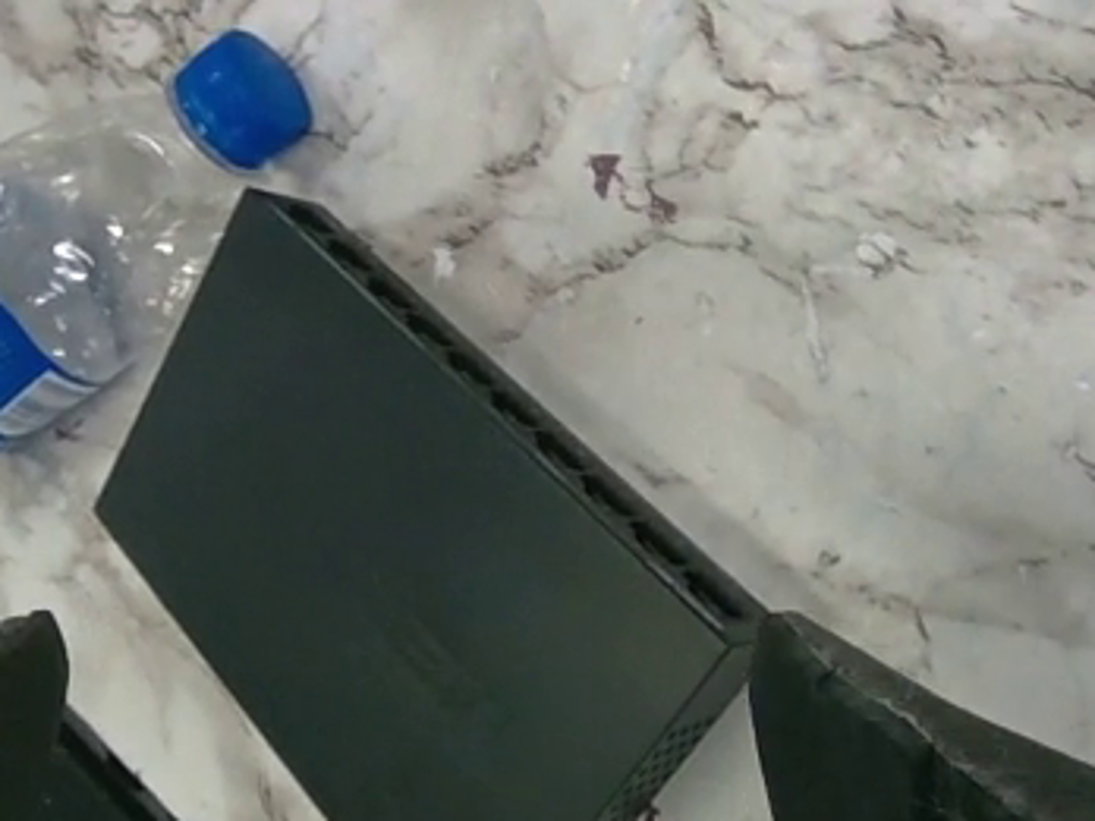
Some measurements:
### After turning the image a quarter turn counterclockwise, would the blue cap at pixel <240, 102> sit above or below the bottle at pixel <51, 265>?
above

### If a horizontal line sweeps up the photo from its bottom edge, which would it touch first, the blue cap at pixel <240, 102> or the bottle at pixel <51, 265>?
the bottle

### If only the right half of the picture were kept, would the bottle at pixel <51, 265> be cropped out?
yes

### Would the claim that the blue cap at pixel <240, 102> is larger than the bottle at pixel <51, 265> be incorrect for the real objects?
yes

